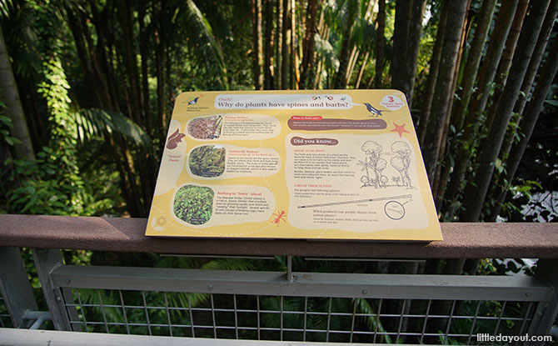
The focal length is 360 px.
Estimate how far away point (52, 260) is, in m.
0.903
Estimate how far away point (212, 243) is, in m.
0.798
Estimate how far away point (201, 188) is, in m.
0.837
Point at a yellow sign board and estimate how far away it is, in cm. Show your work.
Location: (293, 167)
Edges: (161, 165), (423, 170)
Apparent size = sqrt((423 - 161)^2 + (170 - 165)^2) = 262 px
Actual size: about 61.7 cm
Depth = focal length * actual size / apparent size = 360 * 61.7 / 262 = 84.8 cm
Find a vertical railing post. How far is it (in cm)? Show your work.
Location: (49, 288)
Edges: (42, 248), (62, 329)
Apparent size = sqrt((62 - 42)^2 + (329 - 248)^2) = 83 px
Actual size: about 20.9 cm
Depth = focal length * actual size / apparent size = 360 * 20.9 / 83 = 90.7 cm
